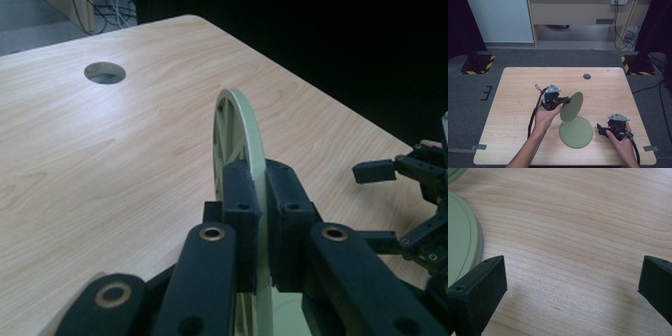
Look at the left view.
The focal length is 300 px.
Measured from the camera, the spot at (447,224) is 9.2 inches away.
The spot at (386,285) sits 2.2 inches from the camera.
Seen from the camera, the spot at (147,74) lies at a depth of 15.6 inches.
Judging by eye, the spot at (334,128) is 16.3 inches from the camera.
Behind the spot at (259,286), at a greater camera distance, sits the spot at (170,104), by 11.1 inches.
The camera's distance to the spot at (198,59) comes out to 17.8 inches.
